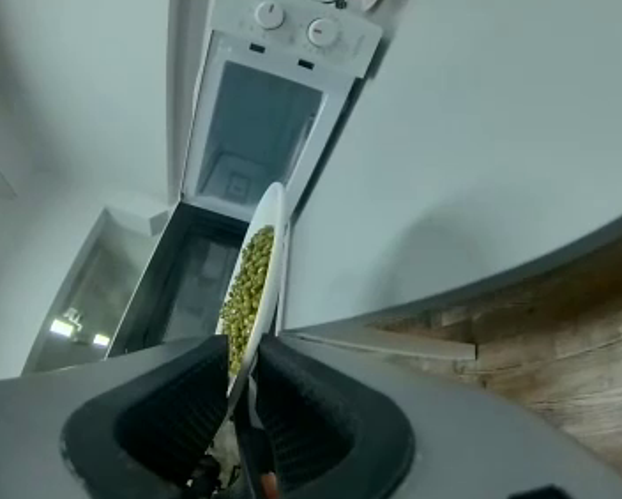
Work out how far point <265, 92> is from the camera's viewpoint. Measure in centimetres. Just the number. 42.5
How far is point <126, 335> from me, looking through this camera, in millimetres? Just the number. 319
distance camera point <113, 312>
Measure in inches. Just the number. 124.4
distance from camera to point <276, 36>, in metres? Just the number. 0.303
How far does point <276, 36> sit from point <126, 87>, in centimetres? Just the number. 154.6
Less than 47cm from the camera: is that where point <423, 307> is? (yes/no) Yes
